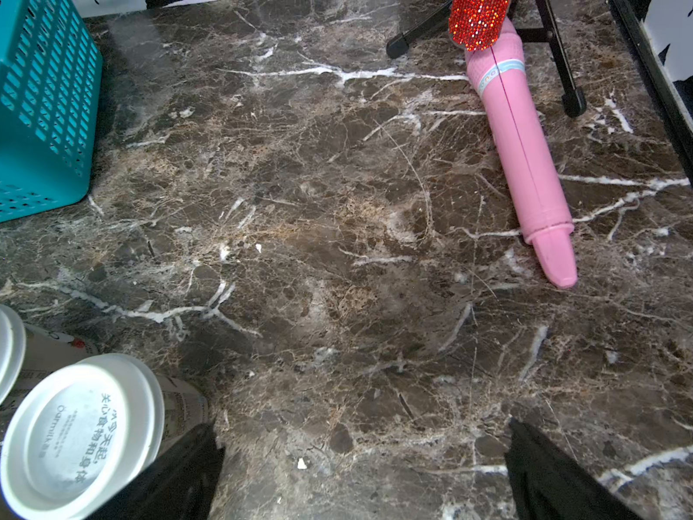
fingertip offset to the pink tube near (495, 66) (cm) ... 11 right, 12 up, 23 forward
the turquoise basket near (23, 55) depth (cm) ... 23
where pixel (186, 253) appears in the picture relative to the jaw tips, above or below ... above
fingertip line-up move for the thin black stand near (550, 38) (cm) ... 16 right, 14 up
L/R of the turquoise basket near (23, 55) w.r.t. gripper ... left
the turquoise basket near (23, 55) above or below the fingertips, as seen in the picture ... above
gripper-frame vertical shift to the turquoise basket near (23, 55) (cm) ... 12 up
